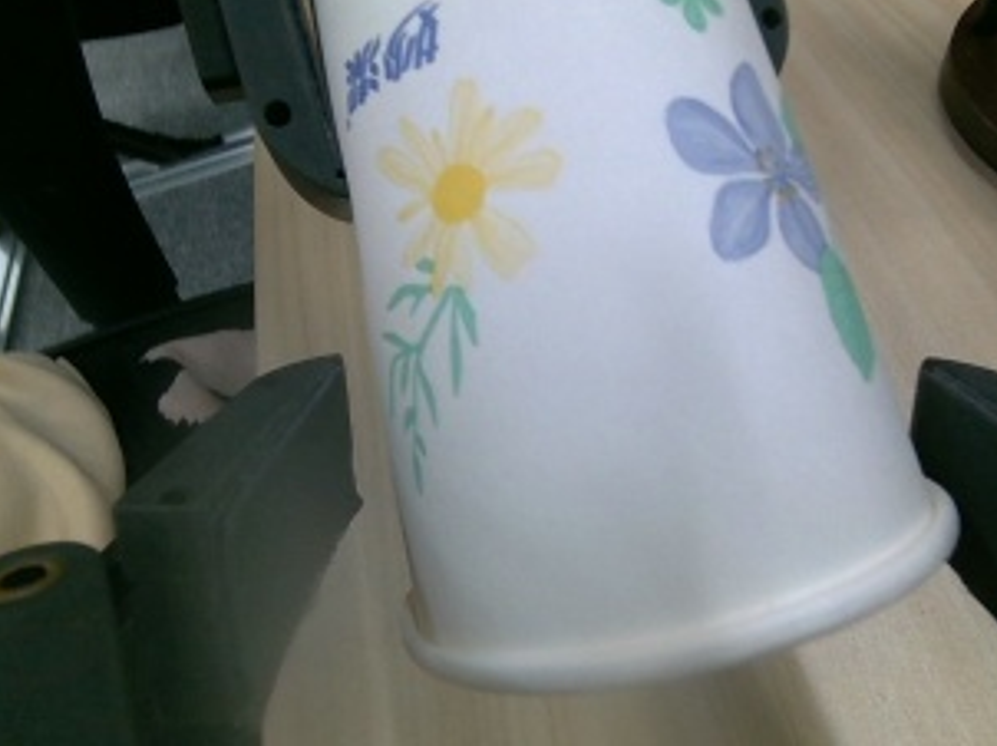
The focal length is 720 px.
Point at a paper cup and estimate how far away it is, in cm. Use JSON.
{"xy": [668, 503], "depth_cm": 6.0}
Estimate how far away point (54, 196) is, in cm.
37.5
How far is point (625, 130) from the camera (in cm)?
6.6
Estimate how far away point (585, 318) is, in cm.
6.3
